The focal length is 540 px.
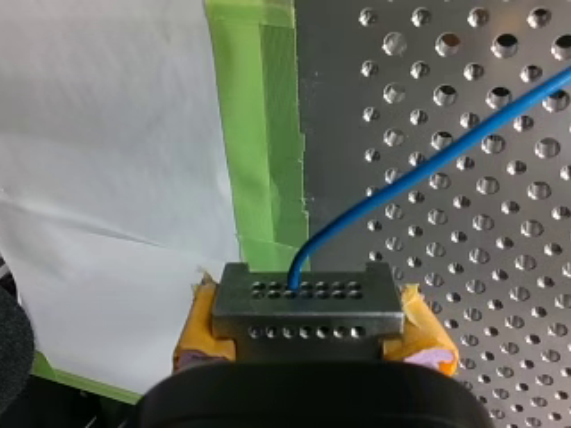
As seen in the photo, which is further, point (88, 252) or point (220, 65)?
point (88, 252)

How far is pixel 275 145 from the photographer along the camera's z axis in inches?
10.31

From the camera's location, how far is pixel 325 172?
260 mm

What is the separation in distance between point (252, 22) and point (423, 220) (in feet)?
0.389

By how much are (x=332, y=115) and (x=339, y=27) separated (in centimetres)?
3.9

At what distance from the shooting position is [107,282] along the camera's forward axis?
0.411 m

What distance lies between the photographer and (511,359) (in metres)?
0.289

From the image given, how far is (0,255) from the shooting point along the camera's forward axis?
510 millimetres

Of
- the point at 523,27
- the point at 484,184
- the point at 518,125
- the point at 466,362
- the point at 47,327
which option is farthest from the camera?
the point at 47,327

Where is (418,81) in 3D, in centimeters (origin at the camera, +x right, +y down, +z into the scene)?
(5.3, -5.3, 21.6)

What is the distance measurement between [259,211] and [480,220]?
114 mm

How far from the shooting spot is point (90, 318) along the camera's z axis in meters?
0.454

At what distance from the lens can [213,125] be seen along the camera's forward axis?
272mm

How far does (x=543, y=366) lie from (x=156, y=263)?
245mm

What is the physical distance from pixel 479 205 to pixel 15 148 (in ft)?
0.971

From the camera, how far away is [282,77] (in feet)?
0.782

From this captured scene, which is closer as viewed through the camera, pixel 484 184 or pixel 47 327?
pixel 484 184

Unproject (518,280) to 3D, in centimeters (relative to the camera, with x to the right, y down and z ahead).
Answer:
(11.2, 3.2, 25.6)

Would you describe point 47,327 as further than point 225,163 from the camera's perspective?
Yes

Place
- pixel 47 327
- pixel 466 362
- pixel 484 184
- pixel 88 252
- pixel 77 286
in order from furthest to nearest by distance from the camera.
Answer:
pixel 47 327
pixel 77 286
pixel 88 252
pixel 466 362
pixel 484 184

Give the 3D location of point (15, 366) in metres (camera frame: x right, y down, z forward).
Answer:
(-0.239, 0.135, 0.479)

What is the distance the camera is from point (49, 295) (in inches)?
18.38

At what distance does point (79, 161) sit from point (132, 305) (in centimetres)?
12.6
